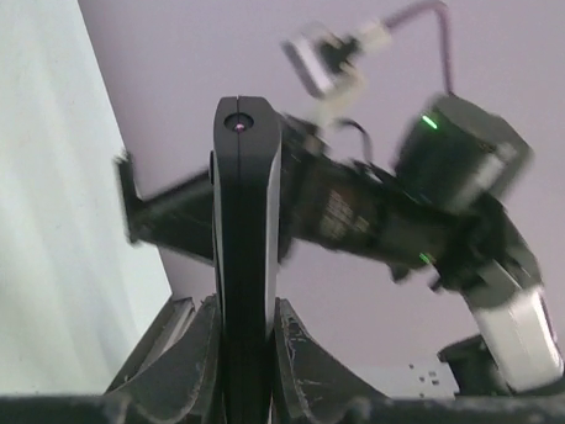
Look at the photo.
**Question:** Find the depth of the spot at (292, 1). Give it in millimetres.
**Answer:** About 720 mm.

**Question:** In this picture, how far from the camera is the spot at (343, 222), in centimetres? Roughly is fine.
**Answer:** About 32 cm.

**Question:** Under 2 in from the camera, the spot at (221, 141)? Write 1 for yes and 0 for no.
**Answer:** 0

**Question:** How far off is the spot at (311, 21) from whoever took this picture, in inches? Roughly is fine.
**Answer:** About 29 in.

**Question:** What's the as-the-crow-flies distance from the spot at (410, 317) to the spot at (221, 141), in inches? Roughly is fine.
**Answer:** About 31 in.

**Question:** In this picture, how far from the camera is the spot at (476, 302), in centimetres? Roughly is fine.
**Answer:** About 36 cm.

